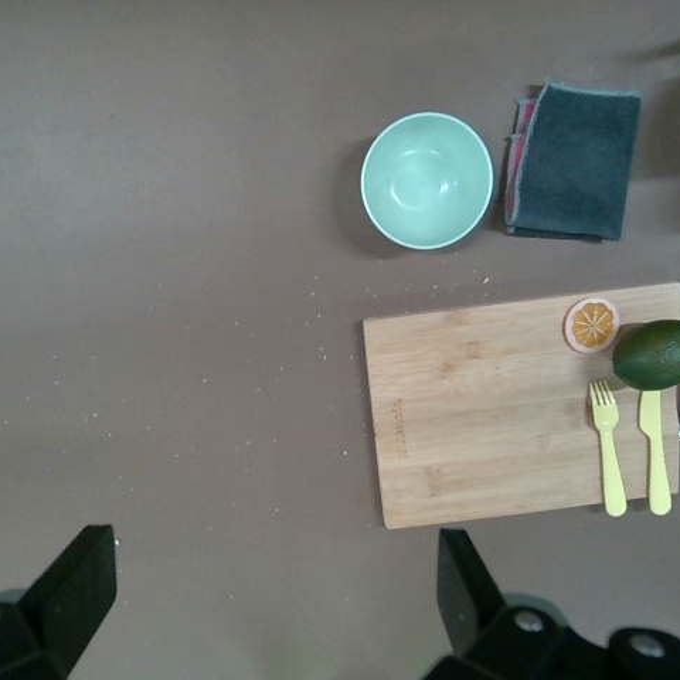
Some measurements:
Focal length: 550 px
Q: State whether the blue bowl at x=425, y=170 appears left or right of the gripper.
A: Right.
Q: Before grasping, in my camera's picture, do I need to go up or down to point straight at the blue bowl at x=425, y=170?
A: Up.
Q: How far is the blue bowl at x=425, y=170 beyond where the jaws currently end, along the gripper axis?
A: About 38.6cm.
